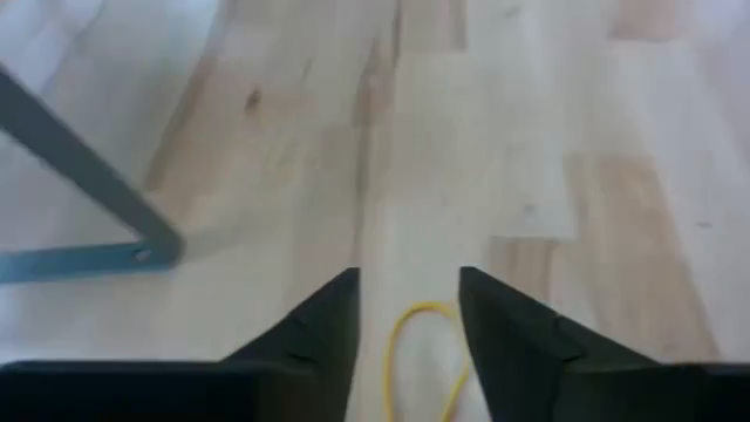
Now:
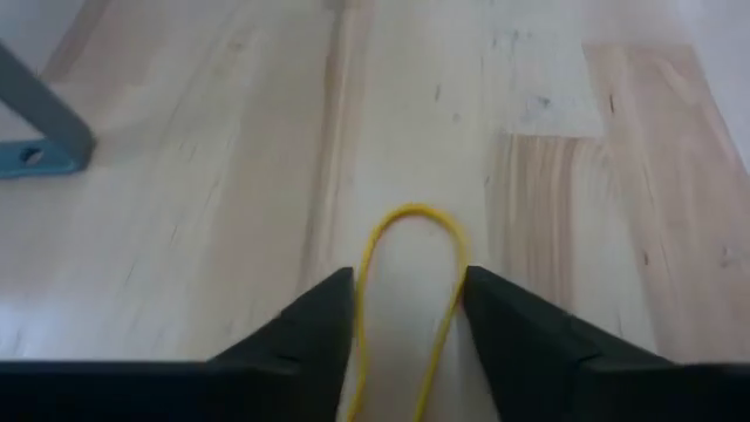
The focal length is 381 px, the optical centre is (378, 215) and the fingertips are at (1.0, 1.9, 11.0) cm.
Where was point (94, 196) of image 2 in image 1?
[185, 287]
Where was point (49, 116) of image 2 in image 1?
[146, 223]
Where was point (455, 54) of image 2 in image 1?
[461, 168]
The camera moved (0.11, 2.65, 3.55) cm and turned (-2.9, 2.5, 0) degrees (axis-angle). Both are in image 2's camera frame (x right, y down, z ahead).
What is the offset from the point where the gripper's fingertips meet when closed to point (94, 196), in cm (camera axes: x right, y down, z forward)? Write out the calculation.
Match in image 1: (185, 287)
Lens distortion: small
With the camera's turn undone = (185, 287) rotated by (2.9, -2.5, 0) degrees = (165, 269)
Parallax in y = 269 - 196 = 73 px
Pixels from centre = 269 - 215 = 54 px
Depth = (focal length × move down - pixels from centre × move ahead) / parallax = (381 × 2.65 - 54 × 3.55) / 73 = (1009.65 - 191.7) / 73 = 817.95 / 73 = 11.2 cm
Right of the camera ≈ -8.5 cm
Down from the camera ≈ -0.6 cm
From the fingertips = (right, down, depth) - fingertips = (-8.5, -0.6, 11.2) - (1.0, 1.9, 11.0) = (-9.5, -2.5, 0.2) cm
Between the fingers? no
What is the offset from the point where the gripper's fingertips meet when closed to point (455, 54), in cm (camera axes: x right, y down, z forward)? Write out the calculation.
Match in image 1: (461, 168)
Lens distortion: small
With the camera's turn undone = (461, 168) rotated by (2.9, -2.5, 0) degrees = (444, 149)
Parallax in y = 149 - 54 = 95 px
Pixels from centre = 149 - 215 = -66 px
Depth = (focal length × move down - pixels from centre × move ahead) / parallax = (381 × 2.65 - (-66) × 3.55) / 95 = (1009.65 - (-234.3)) / 95 = 1243.95 / 95 = 13.1 cm
Right of the camera = (x - centre x) × depth / focal length = (455 - 378) × 13.1 / 381 = 2.6 cm
Down from the camera = (y - centre y) × depth / focal length = (54 - 215) × 13.1 / 381 = -5.5 cm
From the fingertips = (right, down, depth) - fingertips = (2.6, -5.5, 13.1) - (1.0, 1.9, 11.0) = (1.6, -7.4, 2.1) cm
Between the fingers? no
